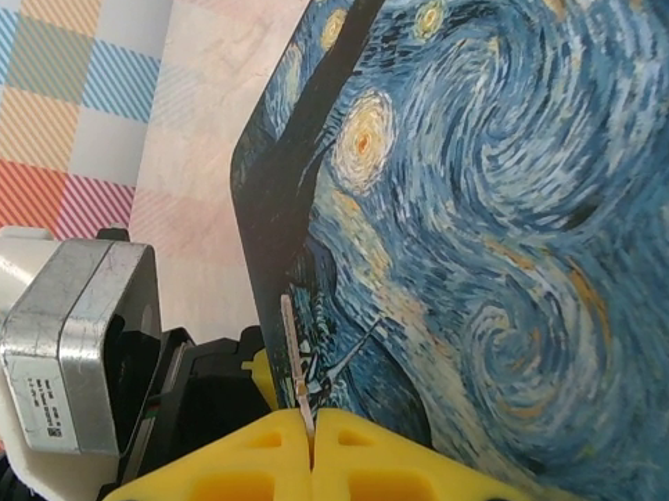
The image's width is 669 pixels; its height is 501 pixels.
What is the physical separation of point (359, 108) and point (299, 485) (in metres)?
0.09

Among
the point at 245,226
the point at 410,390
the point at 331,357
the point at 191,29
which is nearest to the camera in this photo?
the point at 410,390

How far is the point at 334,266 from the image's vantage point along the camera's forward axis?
4.95 inches

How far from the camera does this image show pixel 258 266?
0.527 feet

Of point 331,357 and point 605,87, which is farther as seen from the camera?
point 331,357

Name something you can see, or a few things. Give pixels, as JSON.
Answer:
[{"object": "key", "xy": [294, 348]}]

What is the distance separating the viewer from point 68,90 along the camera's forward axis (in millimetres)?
654

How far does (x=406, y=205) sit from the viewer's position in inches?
4.22

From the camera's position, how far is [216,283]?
38.2 centimetres

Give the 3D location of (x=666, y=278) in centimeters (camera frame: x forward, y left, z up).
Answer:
(6.6, -3.9, -0.3)

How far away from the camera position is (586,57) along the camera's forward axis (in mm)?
79

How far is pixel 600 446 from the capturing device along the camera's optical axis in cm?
6.9

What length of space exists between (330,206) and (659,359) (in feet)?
0.26

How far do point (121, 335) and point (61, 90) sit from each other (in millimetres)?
637

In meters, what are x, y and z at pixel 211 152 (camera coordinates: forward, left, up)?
(0.438, 0.101, 0.080)

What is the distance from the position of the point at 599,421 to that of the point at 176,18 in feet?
2.16

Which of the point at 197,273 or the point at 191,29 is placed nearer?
the point at 197,273

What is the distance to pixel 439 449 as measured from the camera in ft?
0.30
